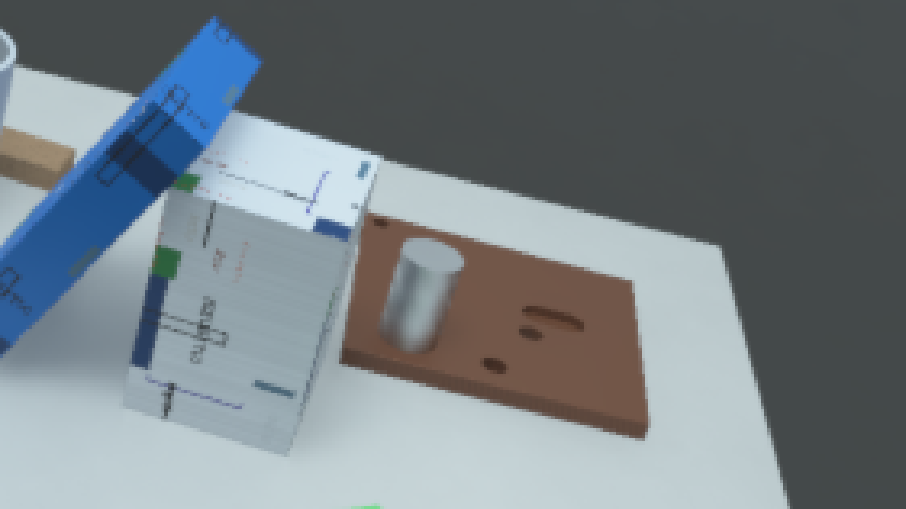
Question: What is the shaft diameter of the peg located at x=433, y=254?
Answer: 0.038 m.

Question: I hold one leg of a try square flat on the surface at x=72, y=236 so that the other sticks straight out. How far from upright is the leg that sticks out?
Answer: 90 deg.

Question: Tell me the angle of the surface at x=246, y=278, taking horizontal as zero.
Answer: 90 deg.

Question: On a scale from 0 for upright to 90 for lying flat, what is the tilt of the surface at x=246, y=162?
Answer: 90 deg.

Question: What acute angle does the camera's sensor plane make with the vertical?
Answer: 28 deg.

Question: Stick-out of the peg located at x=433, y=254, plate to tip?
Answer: 0.058 m.

